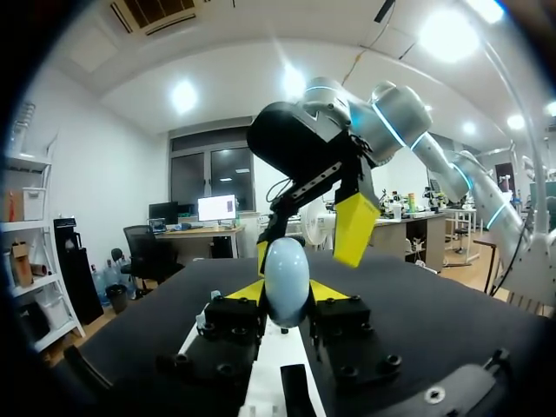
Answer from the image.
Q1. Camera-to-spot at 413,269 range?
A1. ~1 foot

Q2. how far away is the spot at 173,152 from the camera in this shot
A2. ~9 feet

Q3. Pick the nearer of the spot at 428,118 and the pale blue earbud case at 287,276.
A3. the pale blue earbud case at 287,276

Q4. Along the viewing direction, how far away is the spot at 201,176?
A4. ~9 feet

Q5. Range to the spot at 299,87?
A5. ~7 feet

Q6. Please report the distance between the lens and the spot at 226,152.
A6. ~9 feet

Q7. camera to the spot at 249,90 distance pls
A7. ~7 feet

